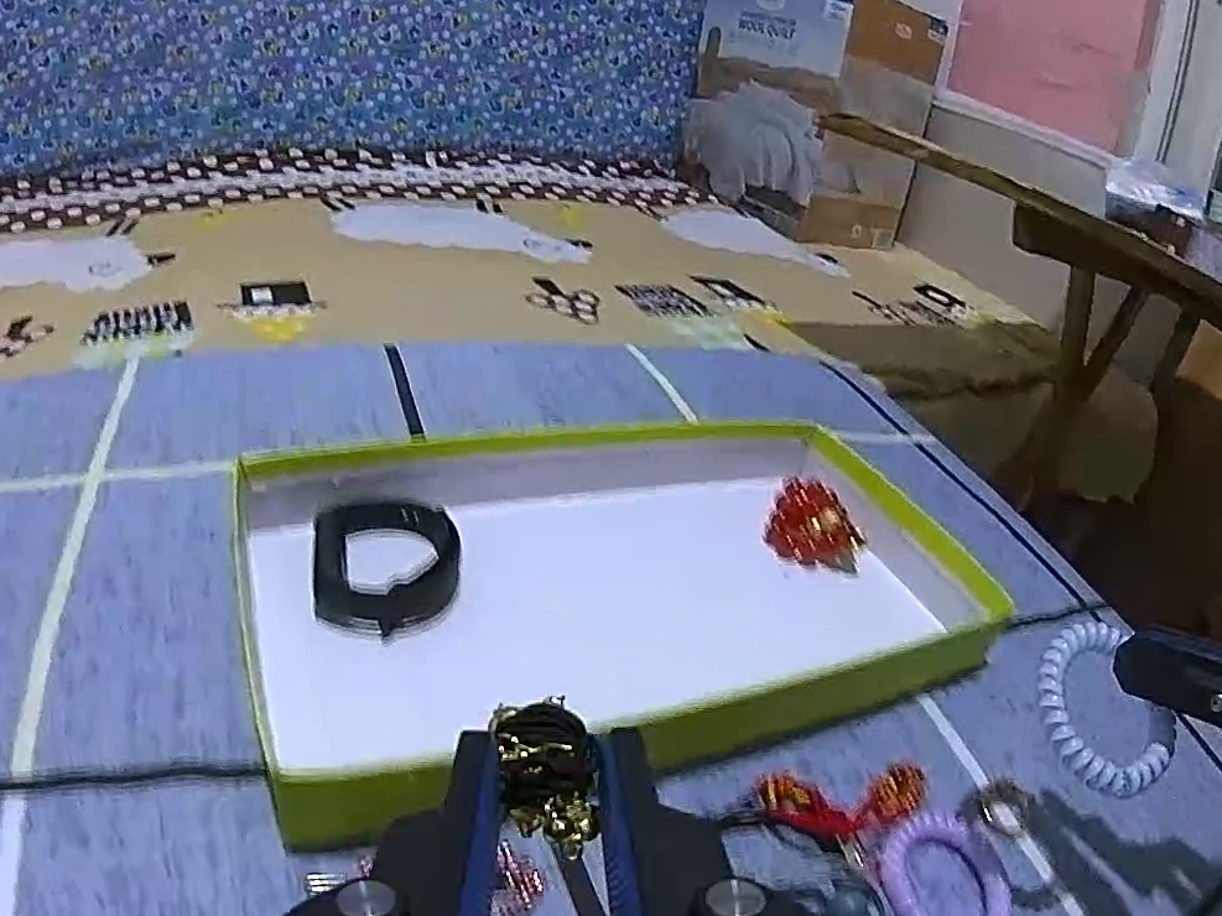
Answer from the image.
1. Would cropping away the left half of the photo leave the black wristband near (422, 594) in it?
no
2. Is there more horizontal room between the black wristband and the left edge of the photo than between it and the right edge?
no
